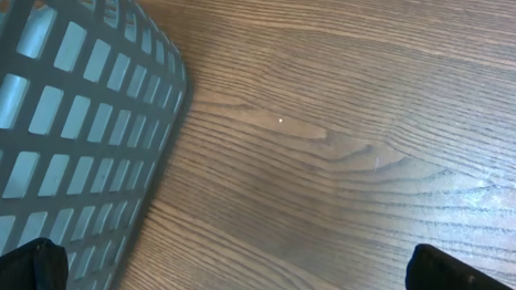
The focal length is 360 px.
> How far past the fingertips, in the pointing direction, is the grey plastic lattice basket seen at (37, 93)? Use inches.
3.9 inches along the approach axis.
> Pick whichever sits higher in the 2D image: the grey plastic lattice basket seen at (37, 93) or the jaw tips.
The grey plastic lattice basket seen at (37, 93) is higher in the 2D image.
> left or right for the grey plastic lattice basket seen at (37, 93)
Left, that's it.
